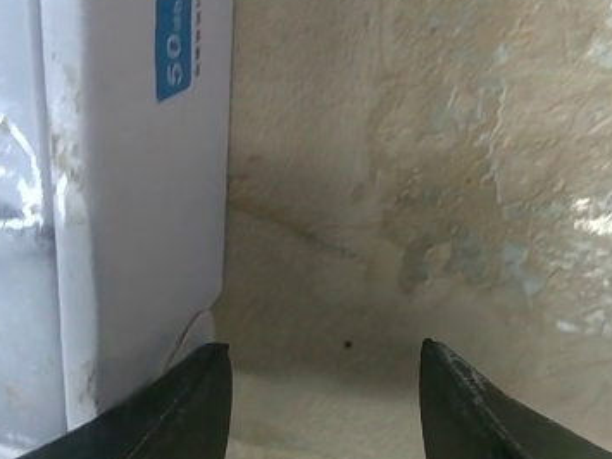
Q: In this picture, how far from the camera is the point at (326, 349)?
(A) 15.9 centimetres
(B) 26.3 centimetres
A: A
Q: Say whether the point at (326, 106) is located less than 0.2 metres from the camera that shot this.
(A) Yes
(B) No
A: A
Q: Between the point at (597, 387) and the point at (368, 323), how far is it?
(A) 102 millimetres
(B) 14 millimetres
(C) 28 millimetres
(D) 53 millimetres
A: D
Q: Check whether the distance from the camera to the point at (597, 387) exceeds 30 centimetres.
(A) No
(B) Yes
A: A
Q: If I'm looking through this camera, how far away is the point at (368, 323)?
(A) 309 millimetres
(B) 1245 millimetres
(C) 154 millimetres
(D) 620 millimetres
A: C
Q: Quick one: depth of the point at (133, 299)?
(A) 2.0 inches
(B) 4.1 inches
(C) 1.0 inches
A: B
